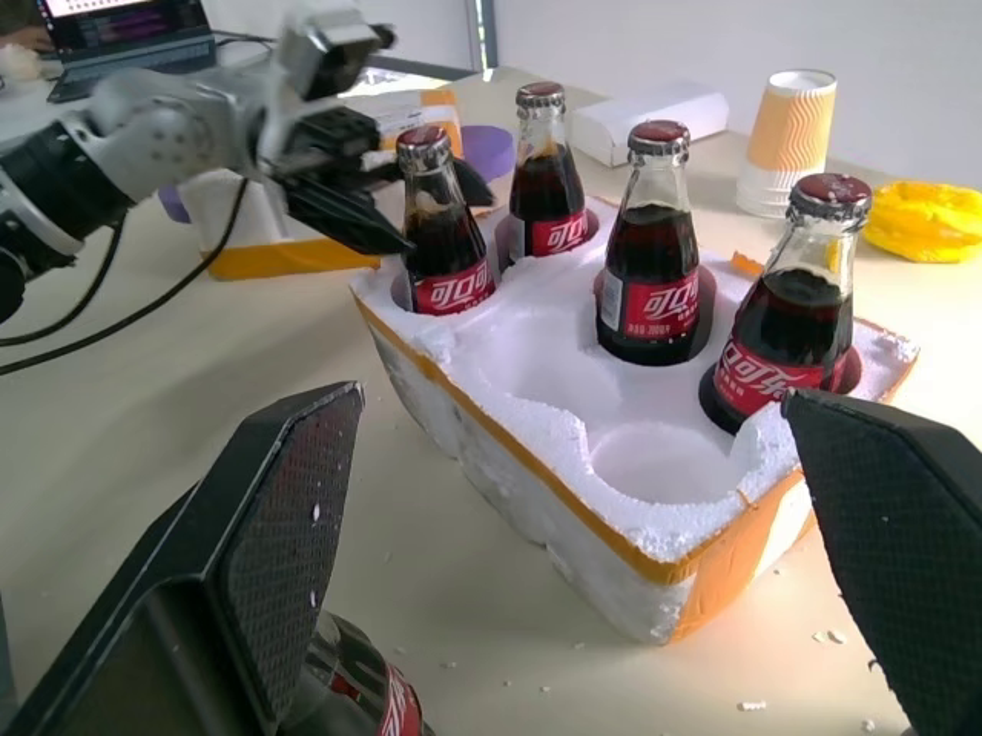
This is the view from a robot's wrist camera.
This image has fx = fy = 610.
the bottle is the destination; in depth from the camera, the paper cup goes closer
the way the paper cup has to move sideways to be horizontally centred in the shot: left.
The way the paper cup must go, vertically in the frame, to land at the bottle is down.
